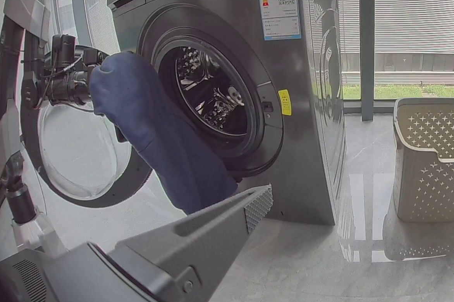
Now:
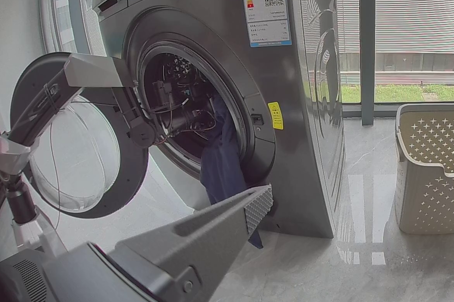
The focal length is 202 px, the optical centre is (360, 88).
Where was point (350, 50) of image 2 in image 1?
[351, 51]
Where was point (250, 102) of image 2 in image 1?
[261, 90]
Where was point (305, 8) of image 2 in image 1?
[312, 7]
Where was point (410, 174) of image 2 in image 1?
[407, 160]
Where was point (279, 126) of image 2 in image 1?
[288, 112]
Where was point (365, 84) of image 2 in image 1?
[365, 82]
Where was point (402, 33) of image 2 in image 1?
[400, 32]
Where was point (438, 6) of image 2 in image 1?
[435, 6]
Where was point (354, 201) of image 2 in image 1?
[355, 191]
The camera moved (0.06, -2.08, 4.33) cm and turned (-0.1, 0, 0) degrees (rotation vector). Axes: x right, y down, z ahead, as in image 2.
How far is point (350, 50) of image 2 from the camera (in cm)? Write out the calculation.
Same point in image 1: (351, 51)
Lens distortion: small
Without the rotation = (351, 51) rotated by (0.1, 0, 0) degrees = (351, 51)
Shift in x = 351 - 350 = 1 px, too small to triangulate
Estimated depth ~ 98.5 cm
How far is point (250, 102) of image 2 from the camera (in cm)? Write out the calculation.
Same point in image 1: (261, 90)
Lens distortion: too large to triangulate
Estimated depth ~ 32.9 cm
